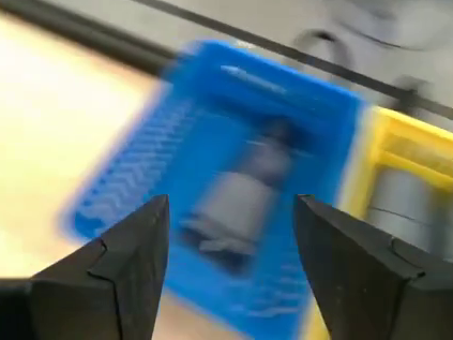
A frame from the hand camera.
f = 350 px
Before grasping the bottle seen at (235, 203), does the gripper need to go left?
No.
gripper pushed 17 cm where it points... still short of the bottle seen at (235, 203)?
No.
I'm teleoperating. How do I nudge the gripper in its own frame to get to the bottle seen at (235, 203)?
1.2 cm right, then 4.9 cm down, then 9.0 cm forward.
